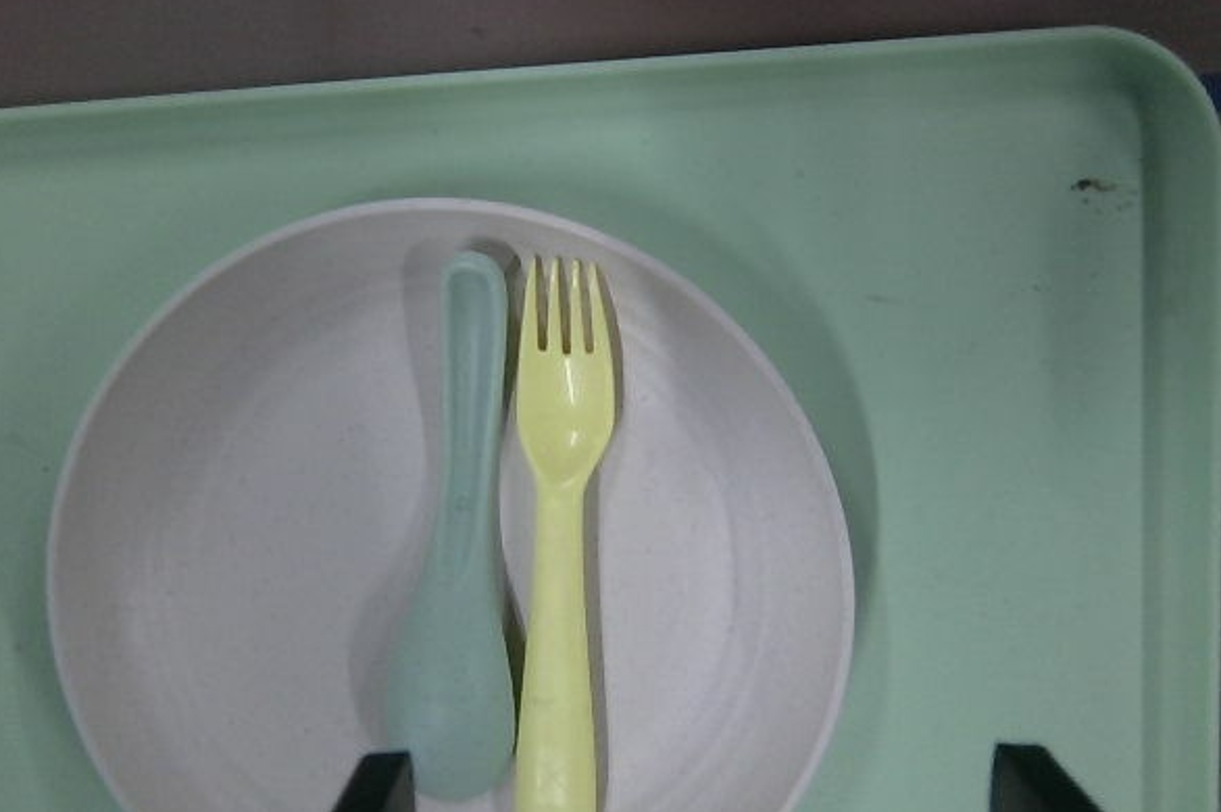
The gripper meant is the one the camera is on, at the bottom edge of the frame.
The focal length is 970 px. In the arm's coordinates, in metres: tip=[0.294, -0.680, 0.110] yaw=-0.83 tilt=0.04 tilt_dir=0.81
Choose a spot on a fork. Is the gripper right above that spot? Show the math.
Fork: at (567, 388)
Going straight down, the gripper lands at: (673, 614)
Gap right in the picture ≈ -0.025 m
Gap up in the picture ≈ 0.063 m
Picture right, in the arm's axes = (cos(yaw), sin(yaw)) = (cos(-0.83), sin(-0.83)) = (0.675, -0.738)
Picture up, in the arm's axes = (-sin(yaw), cos(yaw)) = (0.738, 0.675)
Move = gap right * picture right + gap up * picture up = -0.025 * (0.675, -0.738) + 0.063 * (0.738, 0.675) = (0.030, 0.061) m
Target = tip + move = (0.294, -0.680) + (0.030, 0.061) = (0.324, -0.619) m
Length of the move = sqrt(0.030^2 + 0.061^2) = 0.068 m
Lined up (within 0.02 m)? 0.068 >= 0.02, so no
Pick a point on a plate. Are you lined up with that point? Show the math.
Plate: at (248, 492)
Going straight down, the gripper lands at: (673, 614)
Gap right in the picture ≈ -0.112 m
Gap up in the picture ≈ 0.036 m
Picture right, in the arm's axes = (cos(yaw), sin(yaw)) = (cos(-0.83), sin(-0.83)) = (0.675, -0.738)
Picture up, in the arm's axes = (-sin(yaw), cos(yaw)) = (0.738, 0.675)
Move = gap right * picture right + gap up * picture up = -0.112 * (0.675, -0.738) + 0.036 * (0.738, 0.675) = (-0.049, 0.107) m
Target = tip + move = (0.294, -0.680) + (-0.049, 0.107) = (0.245, -0.573) m
Length of the move = sqrt((-0.049)^2 + 0.107^2) = 0.118 m
Lined up (within 0.02 m)? 0.118 >= 0.02, so no
